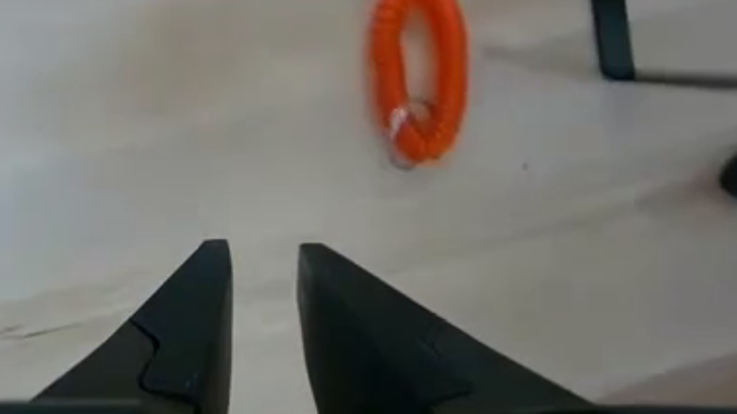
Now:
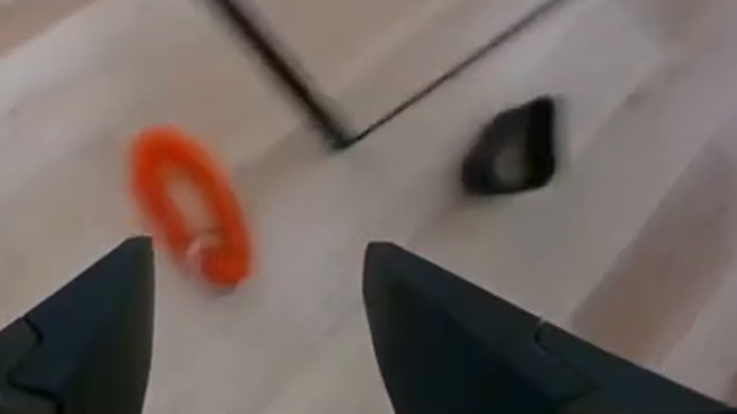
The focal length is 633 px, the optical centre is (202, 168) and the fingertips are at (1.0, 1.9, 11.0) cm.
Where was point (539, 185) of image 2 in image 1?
out of view
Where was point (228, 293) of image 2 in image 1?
[406, 169]
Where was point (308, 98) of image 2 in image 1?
[598, 6]
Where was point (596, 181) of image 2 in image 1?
out of view
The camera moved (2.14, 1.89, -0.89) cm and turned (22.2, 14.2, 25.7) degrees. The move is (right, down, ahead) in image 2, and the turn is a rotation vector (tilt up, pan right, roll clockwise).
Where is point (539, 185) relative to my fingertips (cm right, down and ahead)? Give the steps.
Same point in image 1: out of view, so can't triangulate
Estimated depth ≈ 26.1 cm
Right of the camera = (x − centre x) × depth ÷ focal length = (539 − 202) × 26.1 ÷ 633 = 13.9 cm
Down from the camera = (y − centre y) × depth ÷ focal length = (185 − 168) × 26.1 ÷ 633 = 0.7 cm
Offset = (right, down, depth) − fingertips = (13.9, 0.7, 26.1) − (1.0, 1.9, 11.0) = (12.9, -1.2, 15.1) cm
Between the fingers? no
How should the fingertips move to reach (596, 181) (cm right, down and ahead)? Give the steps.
Same point in image 1: out of view, so can't triangulate
Estimated depth ≈ 28.9 cm
Right of the camera ≈ 18.2 cm
Down from the camera ≈ 0.6 cm
Offset = (right, down, depth) − fingertips = (18.2, 0.6, 28.9) − (1.0, 1.9, 11.0) = (17.2, -1.3, 17.9) cm
Between the fingers? no
